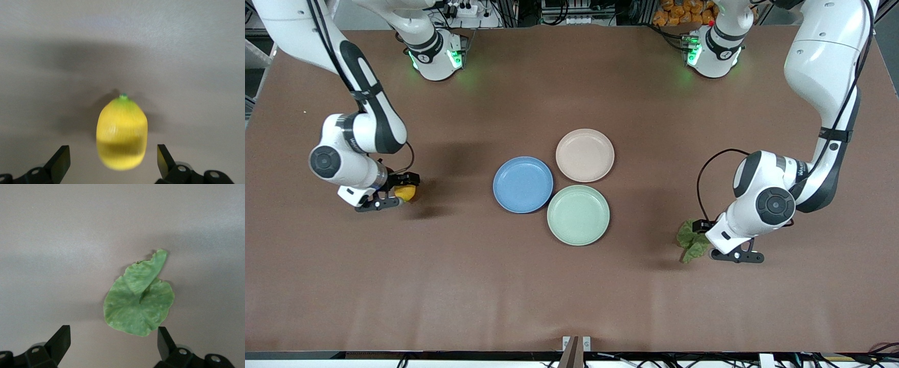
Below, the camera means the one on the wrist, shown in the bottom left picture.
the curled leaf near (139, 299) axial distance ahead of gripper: 74mm
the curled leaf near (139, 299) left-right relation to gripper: right
